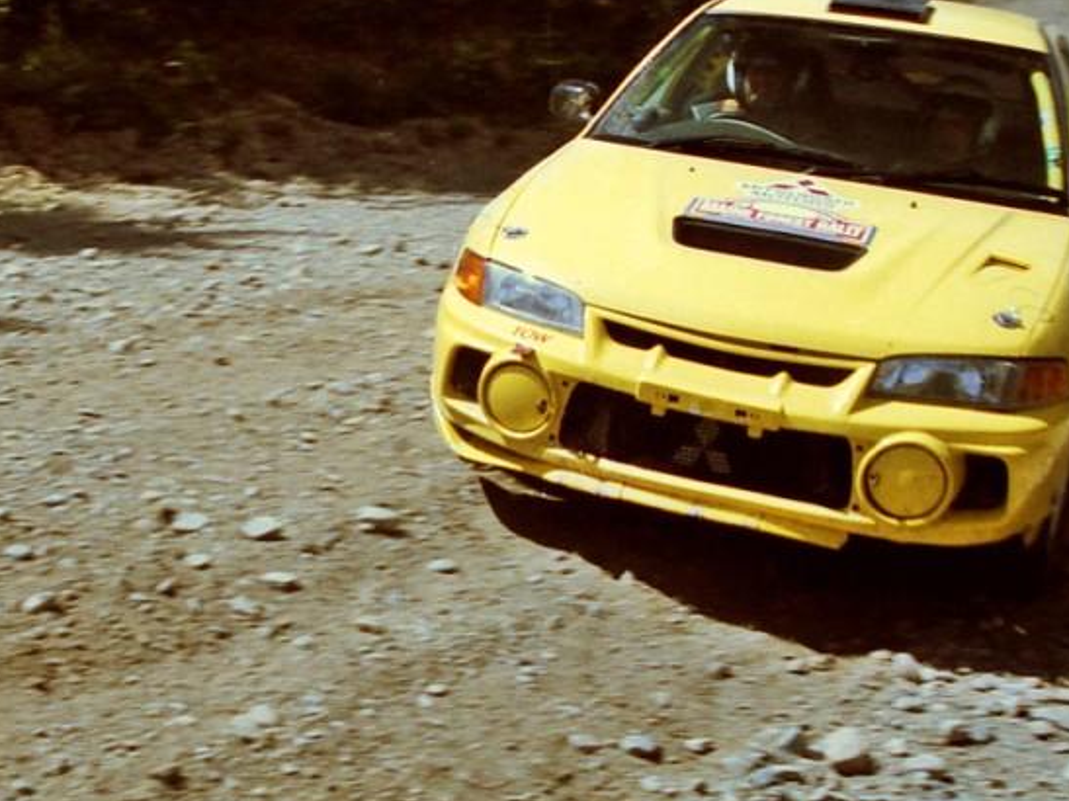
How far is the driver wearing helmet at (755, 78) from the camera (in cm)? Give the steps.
Opposite edges: (728, 81), (792, 81)
True size ≈ 23.0 cm
Apparent size = 792 - 728 = 64 px
Focal length ≈ 1850 px
Depth = focal length × true size / apparent size = 1850 × 23.0 / 64 = 664.8 cm
